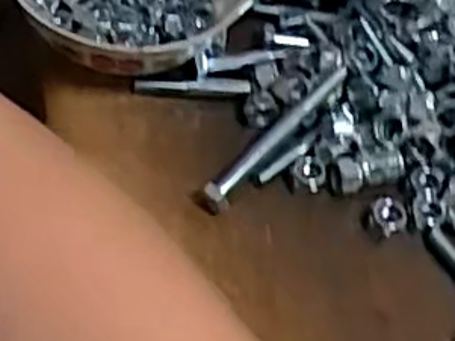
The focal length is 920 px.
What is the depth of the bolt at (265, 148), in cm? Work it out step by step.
Endpoints: (345, 65), (205, 206)
Real size ≈ 10.3 cm
Size in the image = √((345 - 205)² + (206 - 65)²) = 199 px
Distance from the camera = focal length · real size / size in the image = 920 · 10.3 / 199 = 47.6 cm
